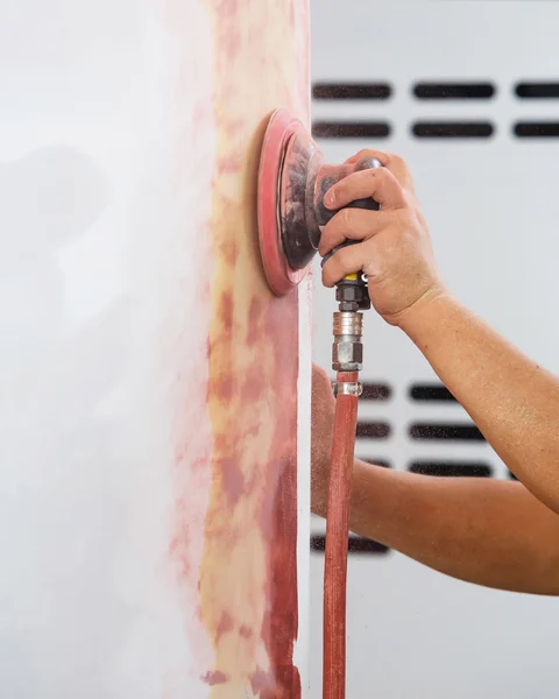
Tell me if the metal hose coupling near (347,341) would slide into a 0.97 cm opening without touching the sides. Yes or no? No
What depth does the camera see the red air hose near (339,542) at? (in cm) 99.9 cm
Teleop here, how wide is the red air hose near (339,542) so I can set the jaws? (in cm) 1.5 cm
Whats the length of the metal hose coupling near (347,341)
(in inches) 2.0 in
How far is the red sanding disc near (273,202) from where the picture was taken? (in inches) 38.4 in
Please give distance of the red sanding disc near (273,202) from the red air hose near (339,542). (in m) 0.283 m
